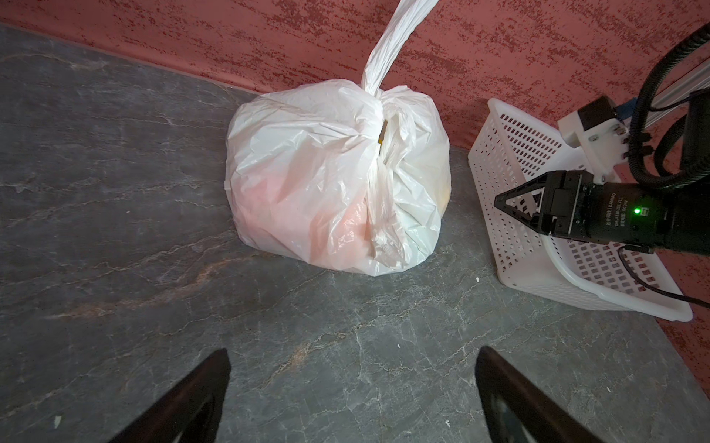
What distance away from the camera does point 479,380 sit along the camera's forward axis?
0.284ft

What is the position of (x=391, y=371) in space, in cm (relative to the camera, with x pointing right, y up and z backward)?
(4.0, -14.6, -25.6)

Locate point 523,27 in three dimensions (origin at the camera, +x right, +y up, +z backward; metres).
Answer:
(0.267, 0.283, -0.389)

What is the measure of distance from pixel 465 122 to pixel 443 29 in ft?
0.657

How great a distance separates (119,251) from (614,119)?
1.634 feet

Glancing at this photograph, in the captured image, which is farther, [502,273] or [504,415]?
[502,273]

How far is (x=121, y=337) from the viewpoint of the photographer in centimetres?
19.1

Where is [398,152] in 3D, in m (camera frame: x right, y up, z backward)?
(0.047, 0.065, -0.256)

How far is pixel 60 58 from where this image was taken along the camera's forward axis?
288mm

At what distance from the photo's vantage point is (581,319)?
0.414 metres

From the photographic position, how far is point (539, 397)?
0.214 ft

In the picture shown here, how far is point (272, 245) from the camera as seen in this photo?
0.244 meters

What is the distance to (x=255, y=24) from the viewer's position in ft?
1.115

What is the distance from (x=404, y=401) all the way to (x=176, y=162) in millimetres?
341

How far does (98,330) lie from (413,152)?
30.5 centimetres

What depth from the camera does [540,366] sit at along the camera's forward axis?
33.3 centimetres

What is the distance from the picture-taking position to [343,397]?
0.228 meters

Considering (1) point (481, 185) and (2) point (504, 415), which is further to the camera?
(1) point (481, 185)

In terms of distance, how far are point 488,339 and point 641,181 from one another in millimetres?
221

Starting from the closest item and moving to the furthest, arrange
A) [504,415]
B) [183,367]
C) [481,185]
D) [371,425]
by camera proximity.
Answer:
[504,415] < [183,367] < [371,425] < [481,185]

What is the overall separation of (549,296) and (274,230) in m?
0.418

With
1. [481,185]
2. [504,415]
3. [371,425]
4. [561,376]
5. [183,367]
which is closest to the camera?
[504,415]
